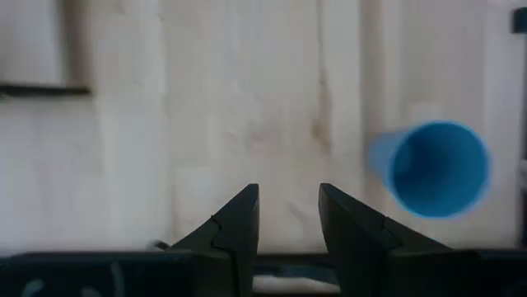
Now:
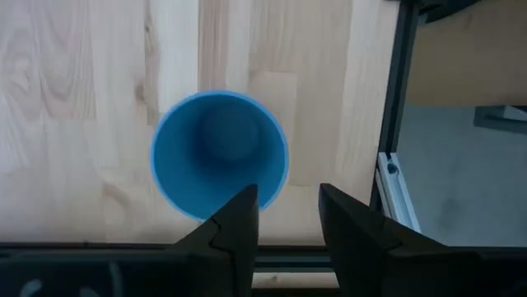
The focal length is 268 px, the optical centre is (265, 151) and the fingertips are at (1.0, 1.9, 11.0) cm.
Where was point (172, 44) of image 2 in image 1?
[340, 92]
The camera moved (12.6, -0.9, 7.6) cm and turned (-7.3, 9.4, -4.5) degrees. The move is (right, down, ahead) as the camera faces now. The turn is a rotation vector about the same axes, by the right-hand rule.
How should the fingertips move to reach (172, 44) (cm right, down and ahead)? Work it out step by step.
In image 1: (340, 92)
Lens distortion: small
Without the rotation = (340, 92) rotated by (7.3, -9.4, 4.5) degrees = (302, 62)
Parallax in x = 302 - 172 = 130 px
Pixels from centre = 302 - 265 = 37 px
Depth = (focal length * move right - pixels from centre * move ahead) / parallax = (268 * 12.6 - 37 * 7.6) / 130 = (3376.8 - 281.2) / 130 = 3095.6 / 130 = 23.8 cm
Right of the camera = (x - centre x) * depth / focal length = (172 - 265) * 23.8 / 268 = -8.3 cm
Down from the camera = (y - centre y) * depth / focal length = (44 - 151) * 23.8 / 268 = -9.5 cm
From the fingertips = (right, down, depth) - fingertips = (-8.3, -9.5, 23.8) - (1.0, 1.9, 11.0) = (-9.3, -11.4, 12.8) cm
Between the fingers? no
